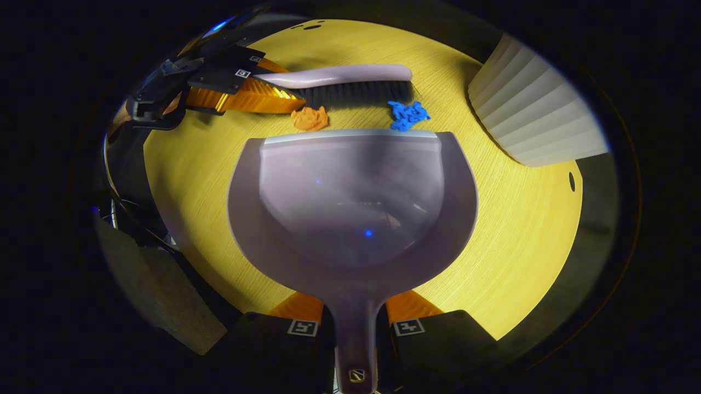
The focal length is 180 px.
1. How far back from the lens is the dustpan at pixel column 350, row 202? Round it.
6 inches
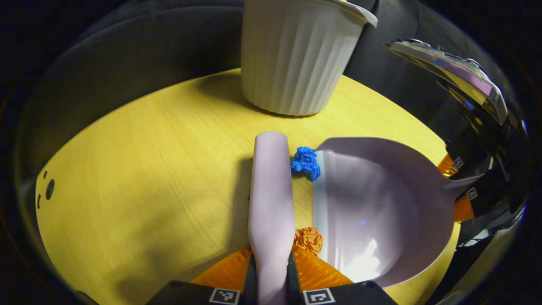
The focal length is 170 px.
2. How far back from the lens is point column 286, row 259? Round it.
4 inches
